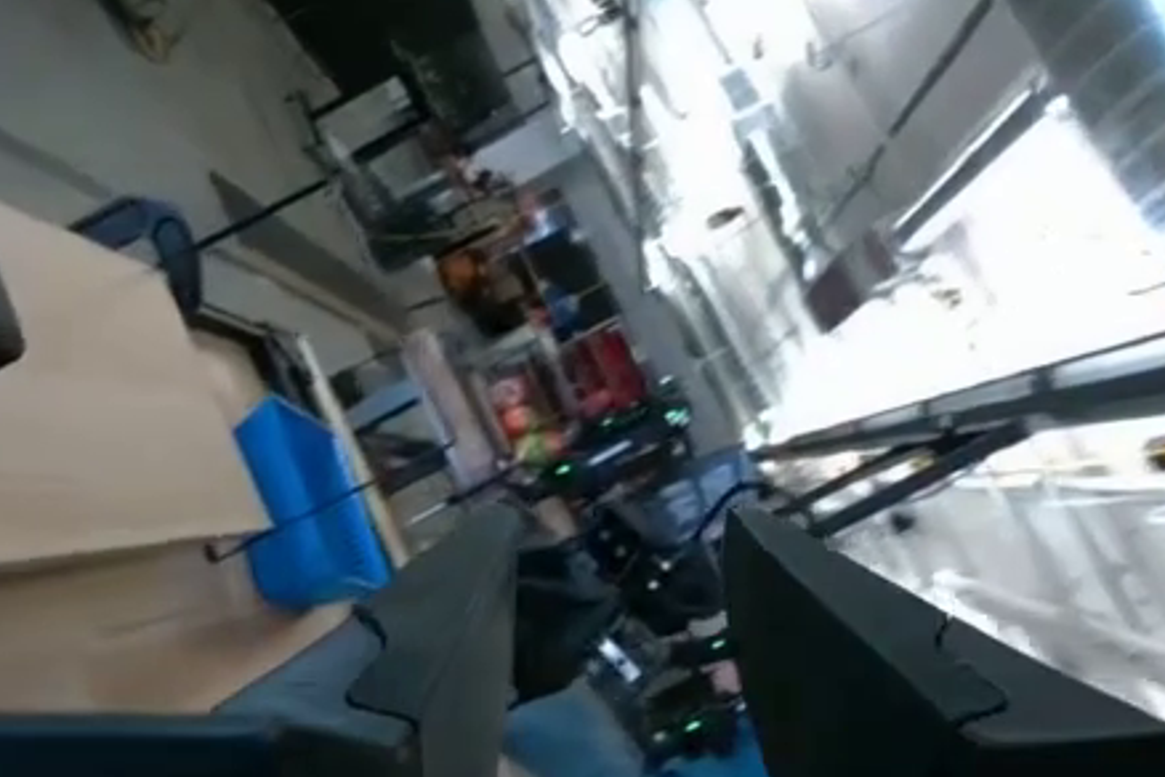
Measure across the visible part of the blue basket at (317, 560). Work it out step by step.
Actual size ≈ 15.7 cm
Opposite edges: (263, 403), (329, 600)
Size in the image = √((329 − 263)² + (600 − 403)²) = 208 px
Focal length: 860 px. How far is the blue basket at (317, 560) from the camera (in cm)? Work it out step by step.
Distance from the camera = focal length × actual size / size in the image = 860 × 15.7 / 208 = 64.9 cm
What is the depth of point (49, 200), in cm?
230.0
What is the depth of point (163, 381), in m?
0.53
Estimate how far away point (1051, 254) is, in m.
2.37
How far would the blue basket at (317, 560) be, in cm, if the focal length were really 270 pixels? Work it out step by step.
Distance from the camera = focal length × actual size / size in the image = 270 × 15.7 / 208 = 20.4 cm
